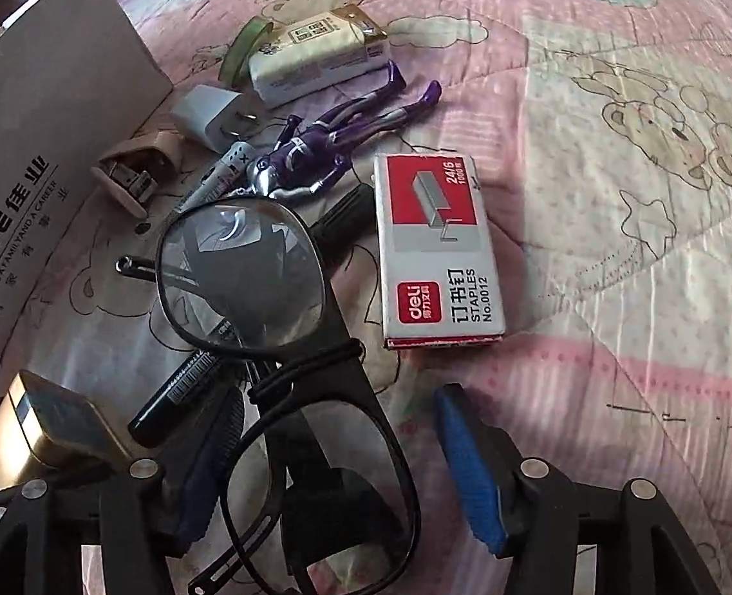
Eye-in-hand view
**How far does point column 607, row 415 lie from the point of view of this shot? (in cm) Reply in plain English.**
In this image, the depth of point column 607, row 415 is roughly 10.9 centimeters.

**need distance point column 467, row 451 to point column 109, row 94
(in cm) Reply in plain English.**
In the real scene, point column 467, row 451 and point column 109, row 94 are separated by 27.1 centimeters, point to point.

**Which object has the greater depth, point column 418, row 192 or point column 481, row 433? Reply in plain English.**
From the camera's viewpoint, the farther of point column 418, row 192 and point column 481, row 433 is point column 418, row 192.

